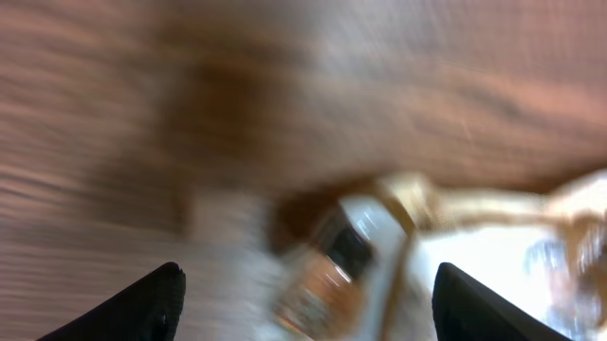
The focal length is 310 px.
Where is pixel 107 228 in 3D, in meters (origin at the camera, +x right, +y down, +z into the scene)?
(-0.070, 0.020, 0.109)

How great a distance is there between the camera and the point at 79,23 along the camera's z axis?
90 mm

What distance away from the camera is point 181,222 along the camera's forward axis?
0.11 meters

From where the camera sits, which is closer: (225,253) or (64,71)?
(64,71)

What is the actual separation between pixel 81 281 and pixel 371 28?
0.14m

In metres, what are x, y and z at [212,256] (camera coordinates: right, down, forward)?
(-0.035, 0.032, 0.116)

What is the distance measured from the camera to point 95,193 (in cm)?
10.5

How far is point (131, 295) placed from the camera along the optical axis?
7.1cm

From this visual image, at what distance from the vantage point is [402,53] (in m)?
0.10

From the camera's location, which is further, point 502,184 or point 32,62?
point 502,184

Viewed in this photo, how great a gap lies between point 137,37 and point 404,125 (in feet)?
0.30

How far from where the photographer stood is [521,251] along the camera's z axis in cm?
12.4

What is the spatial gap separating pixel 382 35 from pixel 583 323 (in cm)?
15.7

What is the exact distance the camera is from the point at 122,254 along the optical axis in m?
0.11

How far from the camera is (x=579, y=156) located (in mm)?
118

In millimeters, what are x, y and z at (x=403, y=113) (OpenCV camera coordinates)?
(34, -20, 107)

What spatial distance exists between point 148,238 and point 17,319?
61mm

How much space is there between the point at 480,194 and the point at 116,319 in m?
0.12

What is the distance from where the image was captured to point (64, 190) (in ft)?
0.34

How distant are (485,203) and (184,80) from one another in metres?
0.12
